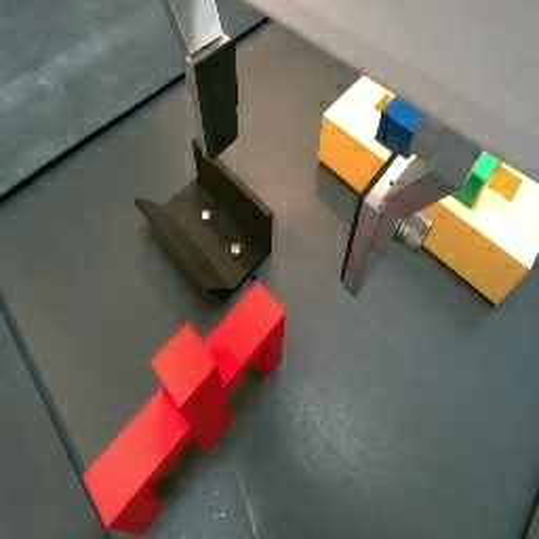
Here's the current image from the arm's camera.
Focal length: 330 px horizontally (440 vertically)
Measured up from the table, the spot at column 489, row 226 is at 5 centimeters.
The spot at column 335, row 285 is 0 centimeters above the table.
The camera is 29 centimeters above the table.
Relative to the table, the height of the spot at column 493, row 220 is 5 centimeters.
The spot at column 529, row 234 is 5 centimeters above the table.
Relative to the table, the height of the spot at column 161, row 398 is 7 centimeters.
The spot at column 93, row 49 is 6 centimeters above the table.
